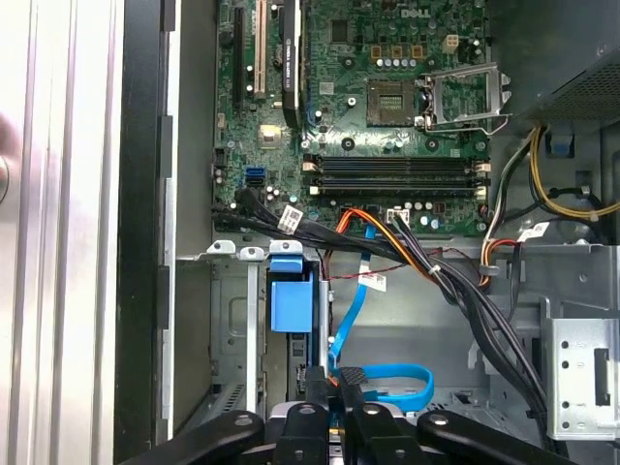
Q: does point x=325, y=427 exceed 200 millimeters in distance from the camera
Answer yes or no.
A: no
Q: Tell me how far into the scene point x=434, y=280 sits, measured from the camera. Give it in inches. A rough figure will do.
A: It's about 11 inches away.
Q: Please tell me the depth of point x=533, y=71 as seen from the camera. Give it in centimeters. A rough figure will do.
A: About 28 centimeters from the camera.
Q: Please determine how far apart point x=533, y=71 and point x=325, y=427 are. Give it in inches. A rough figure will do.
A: Around 12 inches, point to point.
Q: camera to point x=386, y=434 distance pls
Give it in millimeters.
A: It's about 100 millimeters away.
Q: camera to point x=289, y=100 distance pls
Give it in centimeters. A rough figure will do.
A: Estimated at 28 centimeters.
